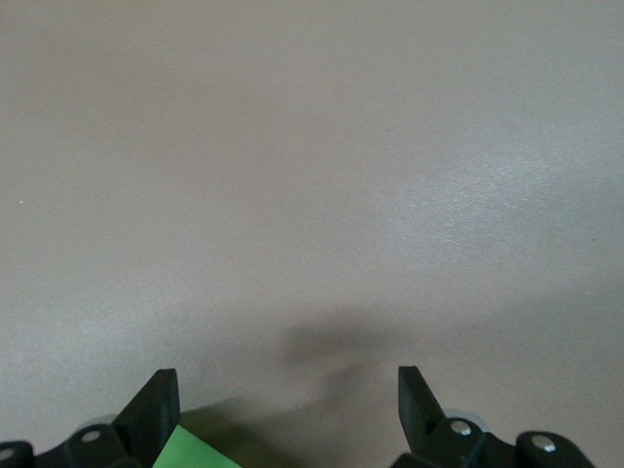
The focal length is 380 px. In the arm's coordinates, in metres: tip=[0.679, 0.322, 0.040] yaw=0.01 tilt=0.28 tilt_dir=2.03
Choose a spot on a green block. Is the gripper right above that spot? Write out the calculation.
Green block: pixel (190, 452)
Where the gripper would land: (304, 354)
Offset right in the picture ≈ -0.063 m
Offset up in the picture ≈ -0.051 m
Picture right, in the arm's axes = (cos(yaw), sin(yaw)) = (cos(0.01), sin(0.01)) = (1.000, 0.010)
Picture up, in the arm's axes = (-sin(yaw), cos(yaw)) = (-0.010, 1.000)
Move = offset right * picture right + offset up * picture up = -0.063 * (1.000, 0.010) + (-0.051) * (-0.010, 1.000) = (-0.062, -0.052) m
Target = tip + move = (0.679, 0.322) + (-0.062, -0.052) = (0.617, 0.270) m
Length of the move = sqrt((-0.062)^2 + (-0.052)^2) = 0.081 m
Lined up (within 0.02 m)? 0.081 >= 0.02, so no
